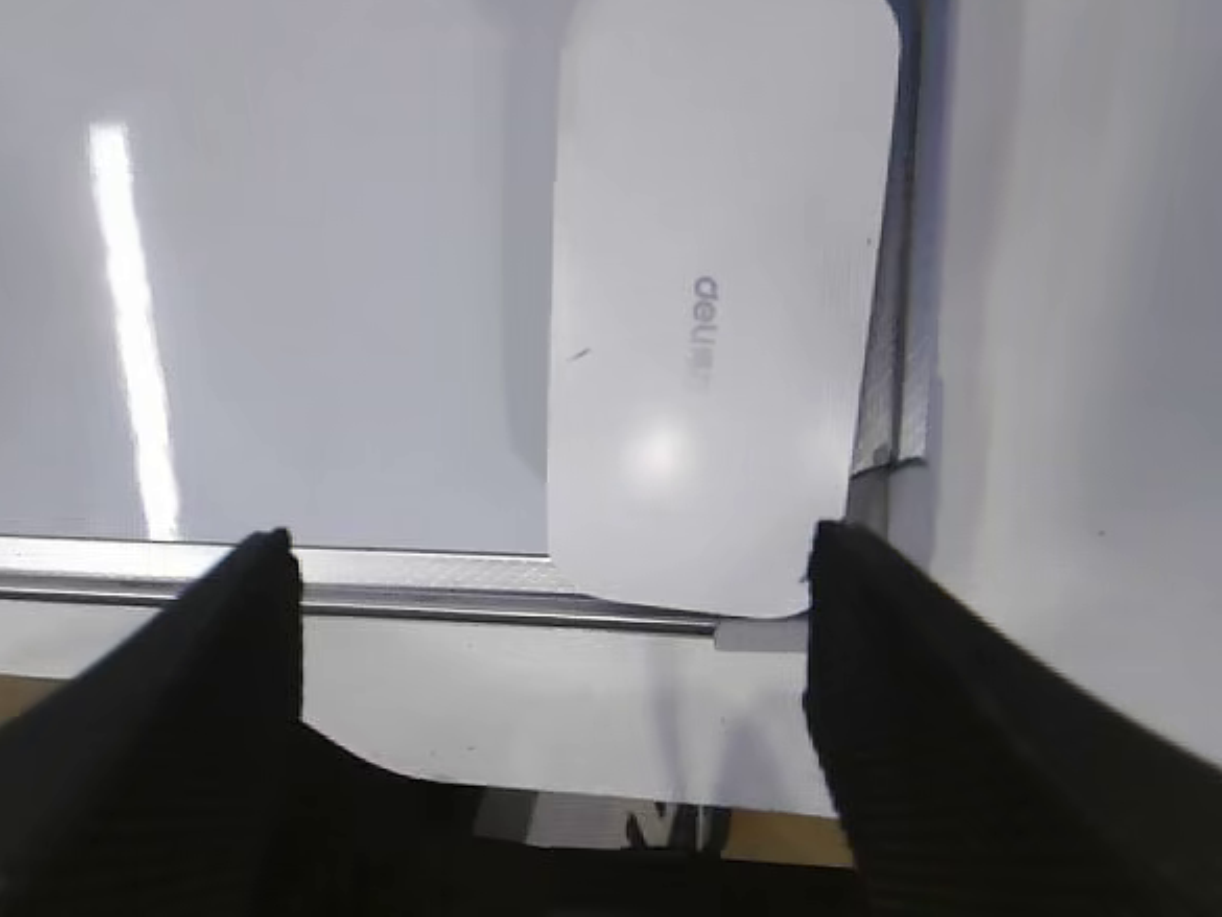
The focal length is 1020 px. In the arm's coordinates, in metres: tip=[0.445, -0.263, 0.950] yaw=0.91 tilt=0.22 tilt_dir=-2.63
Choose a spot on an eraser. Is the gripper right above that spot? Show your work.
Eraser: pixel (721, 312)
Going straight down, the gripper lands at: (634, 349)
Error right in the image ≈ 0.017 m
Error up in the image ≈ 0.009 m
Image right, in the arm's axes = (cos(yaw), sin(yaw)) = (cos(0.91), sin(0.91)) = (0.614, 0.790)
Image up, in the arm's axes = (-sin(yaw), cos(yaw)) = (-0.790, 0.614)
Move = error right × image right + error up × image up = 0.017 × (0.614, 0.790) + 0.009 × (-0.790, 0.614) = (0.003, 0.019) m
New position = tip + move = (0.445, -0.263) + (0.003, 0.019) = (0.448, -0.244) m
Length of the move = √(0.003² + 0.019²) = 0.019 m
Lined up (within 0.02 m)? 0.019 < 0.02, so yes
